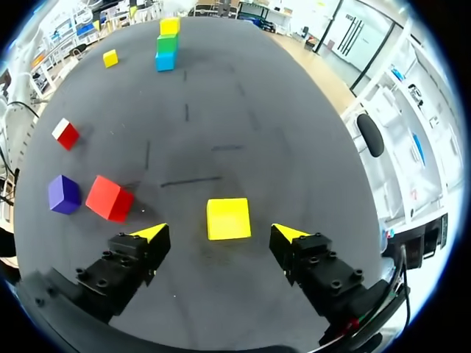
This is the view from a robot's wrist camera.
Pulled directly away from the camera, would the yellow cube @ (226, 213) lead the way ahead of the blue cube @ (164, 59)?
no

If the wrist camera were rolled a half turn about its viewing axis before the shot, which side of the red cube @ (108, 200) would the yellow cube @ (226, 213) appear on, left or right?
left

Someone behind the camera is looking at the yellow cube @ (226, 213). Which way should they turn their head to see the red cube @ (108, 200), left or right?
left

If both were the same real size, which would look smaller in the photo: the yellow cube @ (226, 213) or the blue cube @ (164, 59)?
the blue cube

